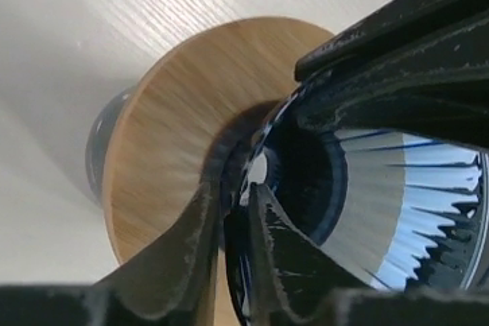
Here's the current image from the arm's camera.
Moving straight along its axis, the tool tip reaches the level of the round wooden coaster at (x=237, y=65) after 2.0 in.
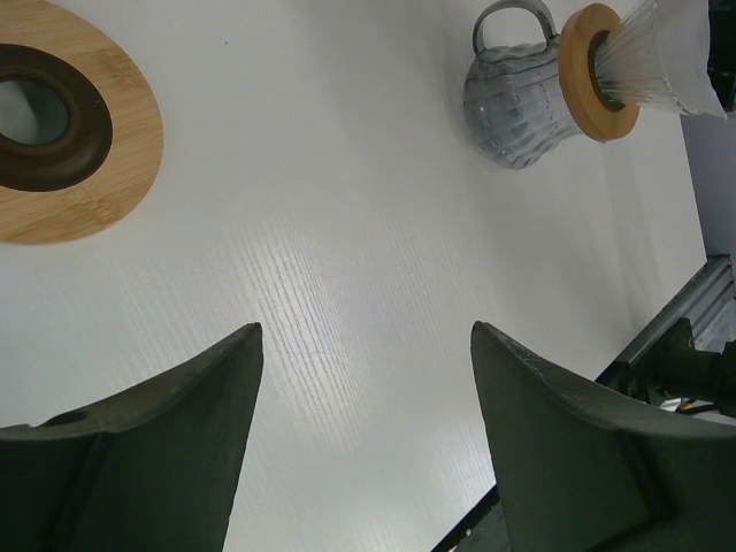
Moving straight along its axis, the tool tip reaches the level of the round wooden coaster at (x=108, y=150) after 4.6 in.
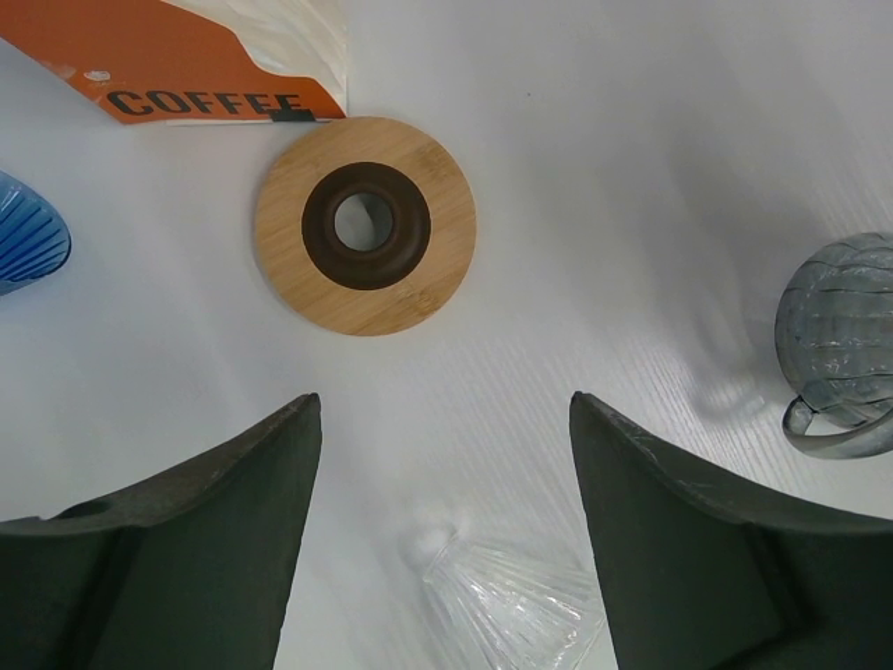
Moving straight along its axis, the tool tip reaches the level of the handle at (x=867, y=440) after 1.4 in.
